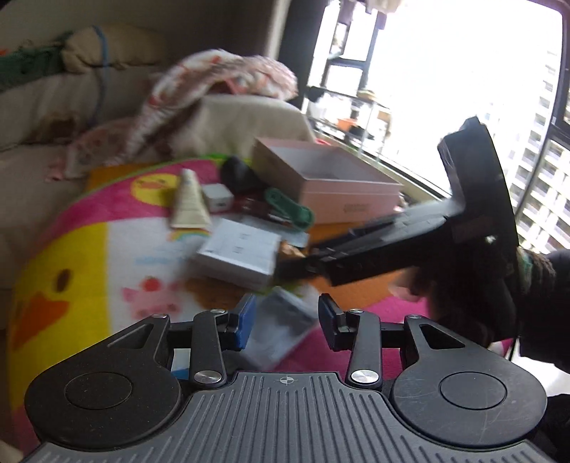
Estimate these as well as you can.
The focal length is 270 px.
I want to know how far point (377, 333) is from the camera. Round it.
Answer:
8 centimetres
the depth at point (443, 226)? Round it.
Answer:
14 centimetres
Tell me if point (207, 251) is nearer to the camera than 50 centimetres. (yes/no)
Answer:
yes
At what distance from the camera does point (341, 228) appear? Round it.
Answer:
38 centimetres
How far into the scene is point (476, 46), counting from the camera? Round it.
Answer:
146 centimetres
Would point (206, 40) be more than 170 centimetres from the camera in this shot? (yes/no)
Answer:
no
